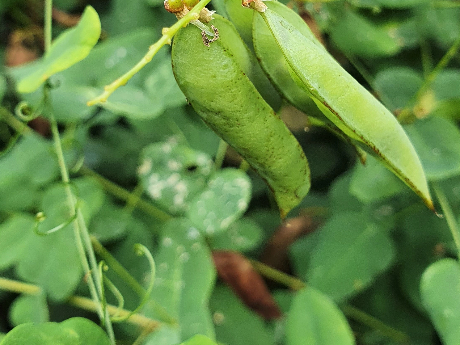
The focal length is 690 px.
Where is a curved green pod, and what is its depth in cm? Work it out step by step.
Position in the image: (347, 102)
Endpoints: (263, 14), (432, 209)
Size in the image = √((432 − 263)² + (209 − 14)²) = 258 px
True size ≈ 2.9 cm
Depth = focal length × true size ÷ size in the image = 690 × 2.9 ÷ 258 = 7.8 cm
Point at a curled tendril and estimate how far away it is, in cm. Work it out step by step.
Position in the image: (152, 277)
Endpoints: (137, 312), (147, 246)
Size in the image = √((147 − 137)² + (312 − 246)²) = 67 px
True size ≈ 1.0 cm
Depth = focal length × true size ÷ size in the image = 690 × 1.0 ÷ 67 = 10.3 cm
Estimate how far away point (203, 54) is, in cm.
7.6
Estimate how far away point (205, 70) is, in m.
0.076
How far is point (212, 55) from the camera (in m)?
0.076
